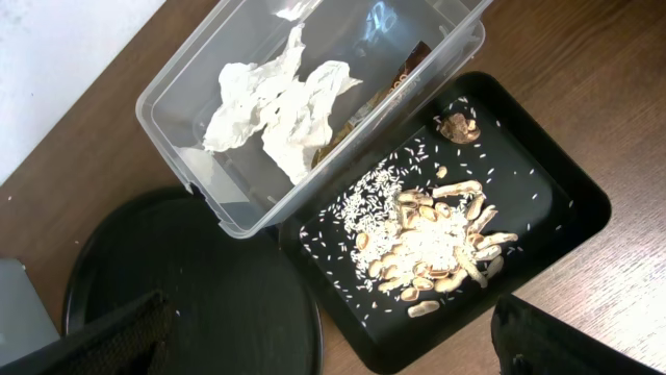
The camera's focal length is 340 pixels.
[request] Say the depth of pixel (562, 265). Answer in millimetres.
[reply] That's 330 millimetres.
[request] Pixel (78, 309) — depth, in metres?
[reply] It's about 0.46 metres away.
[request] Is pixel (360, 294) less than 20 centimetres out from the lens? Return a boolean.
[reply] False
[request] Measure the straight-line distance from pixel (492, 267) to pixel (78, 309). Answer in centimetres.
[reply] Roughly 53 centimetres in a straight line.
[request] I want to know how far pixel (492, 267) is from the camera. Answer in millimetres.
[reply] Approximately 345 millimetres.
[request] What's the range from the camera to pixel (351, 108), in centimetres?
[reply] 39 centimetres or so.
